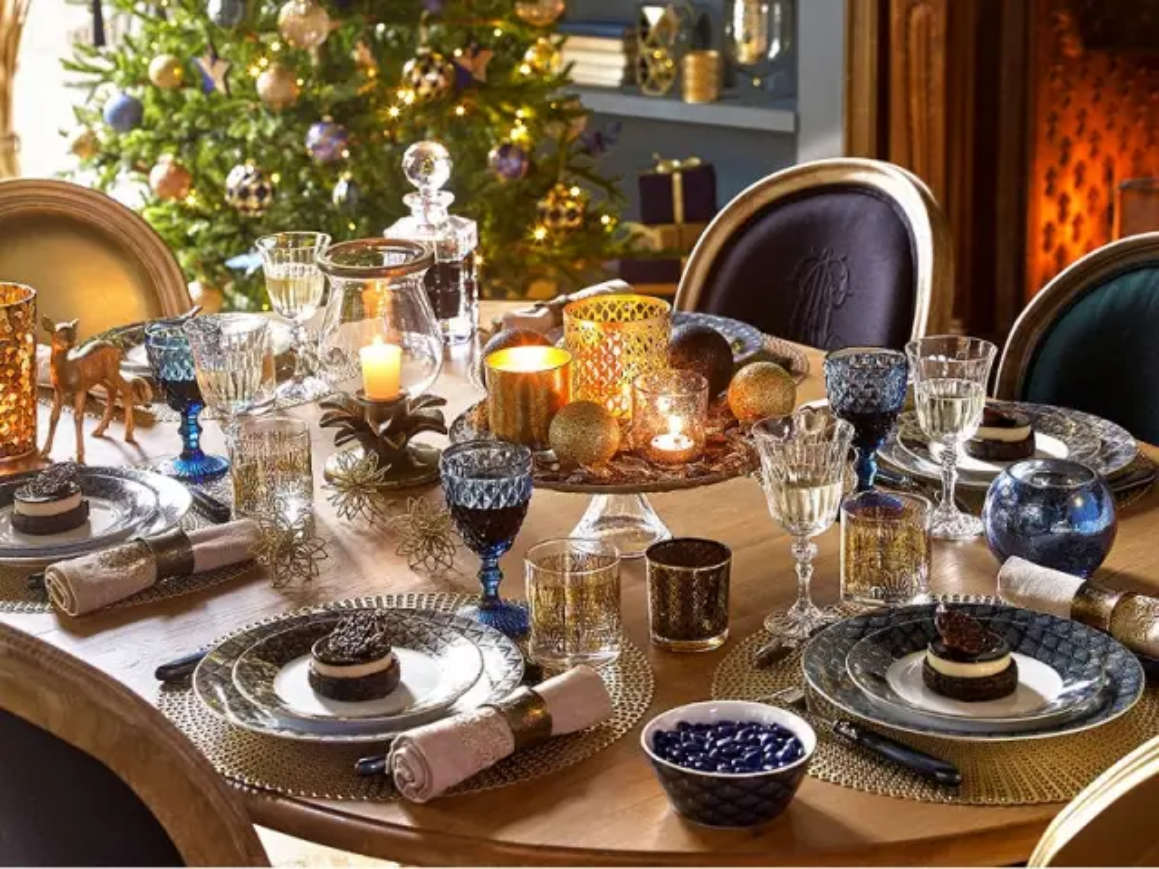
Input: Tell me how far it is between the crystal carafe at <440, 239> and point <1082, 306>.
1: 1.5 ft
2: 2.4 ft
Output: 2
Input: Tell me the distance from the viewpoint to the blue glass goblet at <489, 518>.
1: 7.6 ft
2: 3.4 ft
3: 5.1 ft
4: 2.3 ft
Output: 1
Input: How much more distant from the viewpoint is the crystal carafe at <440, 239> than the linen napkin at <491, 734>?
1: 3.8 ft
2: 7.4 ft
Output: 1
Input: The bowl of blue beads at <728, 759> — depth?
1: 3.4 ft
2: 6.6 ft
3: 12.9 ft
Output: 2
